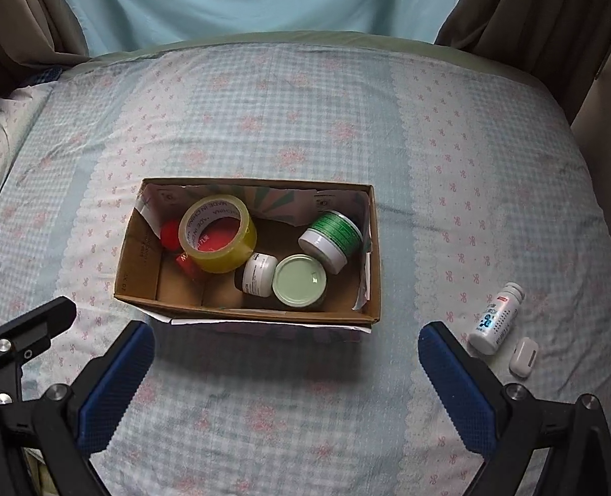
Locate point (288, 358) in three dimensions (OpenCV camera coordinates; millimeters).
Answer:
(-21, 146, 392)

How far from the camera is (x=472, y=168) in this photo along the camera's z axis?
487 millimetres

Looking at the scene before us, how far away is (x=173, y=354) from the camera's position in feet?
1.28

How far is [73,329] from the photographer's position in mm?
400

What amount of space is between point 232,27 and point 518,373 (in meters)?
1.16

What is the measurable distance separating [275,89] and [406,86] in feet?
0.89

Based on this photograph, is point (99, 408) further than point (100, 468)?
No

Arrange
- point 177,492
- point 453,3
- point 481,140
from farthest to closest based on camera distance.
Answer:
point 453,3 > point 481,140 > point 177,492

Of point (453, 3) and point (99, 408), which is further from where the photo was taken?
point (453, 3)

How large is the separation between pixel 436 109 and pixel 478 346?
0.44 metres

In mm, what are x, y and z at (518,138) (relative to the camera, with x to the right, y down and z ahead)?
(450, -221, 509)

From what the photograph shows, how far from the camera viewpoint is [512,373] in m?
0.36

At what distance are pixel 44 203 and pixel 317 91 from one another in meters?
0.63

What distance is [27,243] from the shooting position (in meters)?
0.46

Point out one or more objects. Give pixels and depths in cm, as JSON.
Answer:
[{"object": "pale green round jar lid", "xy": [299, 284], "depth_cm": 38.8}, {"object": "blue-and-pink checked bedsheet", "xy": [284, 422], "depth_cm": 35.8}, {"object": "small white earbud-style case", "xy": [523, 357], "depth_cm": 35.8}]

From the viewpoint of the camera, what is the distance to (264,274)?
0.39 meters

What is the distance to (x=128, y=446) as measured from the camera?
0.33m

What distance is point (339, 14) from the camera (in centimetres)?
76.3
